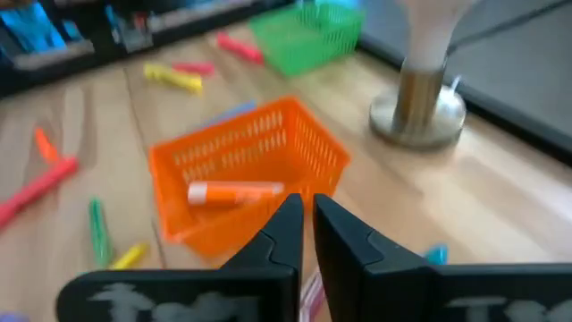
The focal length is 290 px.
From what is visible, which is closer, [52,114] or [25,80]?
[52,114]

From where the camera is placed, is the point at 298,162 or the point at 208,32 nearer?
the point at 298,162

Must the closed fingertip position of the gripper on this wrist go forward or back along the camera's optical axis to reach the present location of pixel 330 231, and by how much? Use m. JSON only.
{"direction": "back", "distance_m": 0.028}

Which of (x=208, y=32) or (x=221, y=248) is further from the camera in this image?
(x=208, y=32)

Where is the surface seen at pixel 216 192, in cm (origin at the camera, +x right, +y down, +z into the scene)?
(-6.4, 3.2, 27.5)

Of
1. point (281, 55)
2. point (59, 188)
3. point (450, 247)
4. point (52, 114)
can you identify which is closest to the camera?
point (450, 247)

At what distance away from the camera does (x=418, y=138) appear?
294 millimetres

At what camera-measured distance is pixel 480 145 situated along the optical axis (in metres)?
0.297

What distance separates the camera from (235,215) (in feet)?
0.698

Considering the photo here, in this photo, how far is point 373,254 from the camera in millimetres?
63

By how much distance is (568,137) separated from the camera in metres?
0.270

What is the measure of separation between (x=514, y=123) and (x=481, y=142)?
0.035 metres

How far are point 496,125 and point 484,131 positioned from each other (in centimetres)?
1.5

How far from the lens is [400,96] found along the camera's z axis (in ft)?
0.991

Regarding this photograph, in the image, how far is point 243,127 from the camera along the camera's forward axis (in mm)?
295

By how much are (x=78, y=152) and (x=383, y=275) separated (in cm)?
42.9

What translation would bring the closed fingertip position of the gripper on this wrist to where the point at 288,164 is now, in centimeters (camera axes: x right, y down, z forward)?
(-0.7, -1.3, 20.1)

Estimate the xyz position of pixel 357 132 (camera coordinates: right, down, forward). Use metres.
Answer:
(0.084, -0.030, 0.339)

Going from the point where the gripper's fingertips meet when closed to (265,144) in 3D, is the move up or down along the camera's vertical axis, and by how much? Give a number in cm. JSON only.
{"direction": "up", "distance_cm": 3.4}

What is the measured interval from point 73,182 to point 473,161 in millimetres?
435

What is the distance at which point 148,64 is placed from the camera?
0.529 m

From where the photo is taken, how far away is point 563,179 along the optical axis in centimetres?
26.0

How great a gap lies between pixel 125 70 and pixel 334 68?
0.376 metres

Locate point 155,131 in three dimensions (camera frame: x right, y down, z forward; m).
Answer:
(-0.170, -0.035, 0.383)

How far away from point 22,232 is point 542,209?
493 mm

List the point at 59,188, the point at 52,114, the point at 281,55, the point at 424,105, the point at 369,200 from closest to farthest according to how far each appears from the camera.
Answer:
the point at 369,200
the point at 424,105
the point at 59,188
the point at 281,55
the point at 52,114

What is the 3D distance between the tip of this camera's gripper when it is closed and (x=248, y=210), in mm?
113
